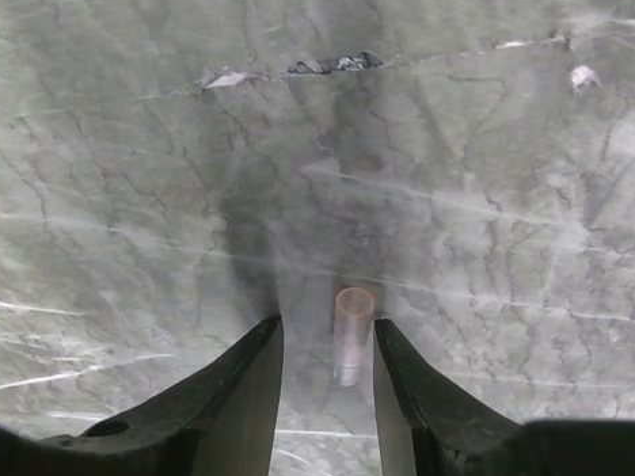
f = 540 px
Question: At what distance from the camera does the point at (53, 92) appear? Use mm. No need to be exact.
Answer: 104 mm.

Question: Of the point at (360, 243) and the point at (11, 52), is the latter farther from the camera? Write 1 for yes and 0 for no.
Answer: 0

Question: So how far away from us is the point at (292, 137) in this picture? Use mm. No need to be exact.
Answer: 113 mm.

Question: What's the 3D distance the point at (360, 243) to the point at (292, 137)? Use mm. No need to be exact.
Answer: 34 mm.

Question: how far apart the point at (212, 318) and the point at (11, 52)
Use mm. No need to be exact.
Answer: 77 mm.

Question: what is distance of the point at (179, 213) to the camera
Use mm. No need to be exact.
Answer: 123 mm.

Question: What's the spatial distance between the point at (179, 213) and the point at (224, 271)? Use mm. No need to be exact.
Answer: 20 mm.

Question: distance from camera to the point at (224, 271)? Use mm. No need to be exact.
Answer: 135 mm.

